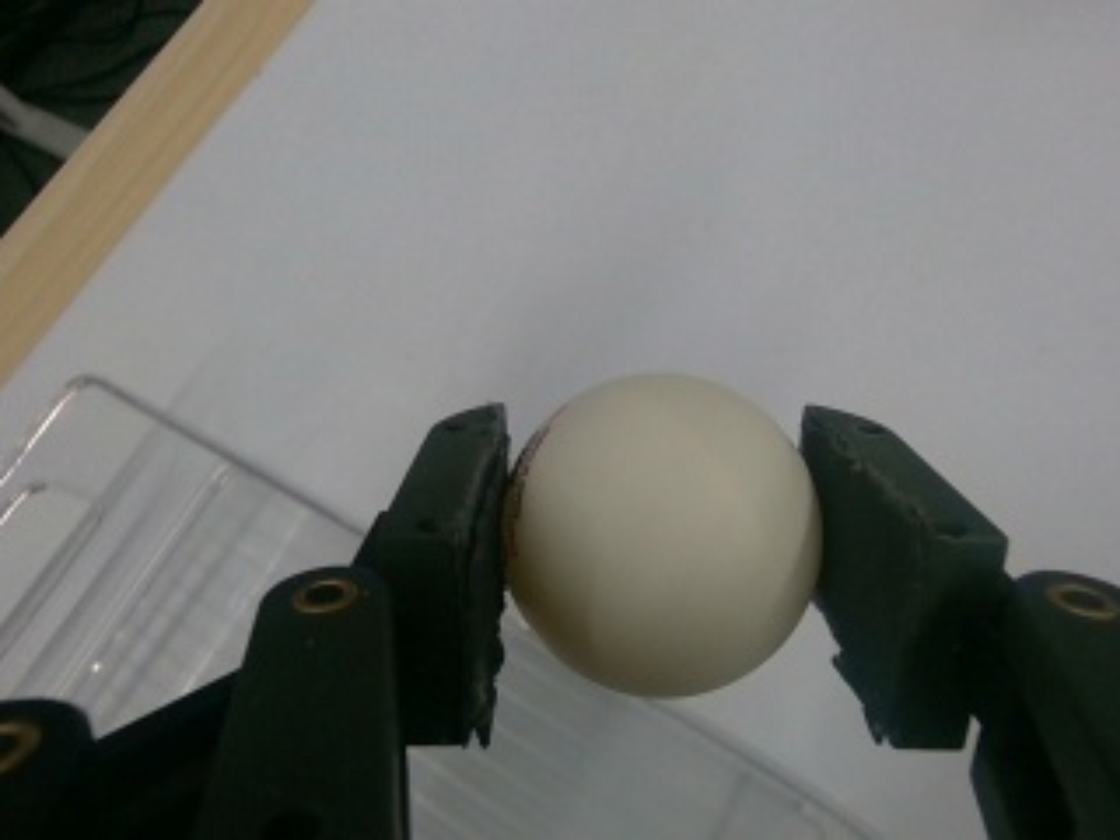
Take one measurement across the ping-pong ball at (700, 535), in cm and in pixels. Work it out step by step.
Physical span ≈ 3.7 cm
Edges: (505, 535), (820, 535)
Span in the image = 820 - 505 = 315 px
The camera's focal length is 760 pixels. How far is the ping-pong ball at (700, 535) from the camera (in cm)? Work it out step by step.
Distance from the camera = focal length * physical span / span in the image = 760 * 3.7 / 315 = 8.9 cm
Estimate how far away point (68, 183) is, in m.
0.406
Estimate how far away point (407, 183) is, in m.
0.337
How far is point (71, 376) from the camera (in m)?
0.333
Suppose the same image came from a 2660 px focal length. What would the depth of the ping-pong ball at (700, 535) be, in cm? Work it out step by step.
Distance from the camera = focal length * physical span / span in the image = 2660 * 3.7 / 315 = 31.2 cm
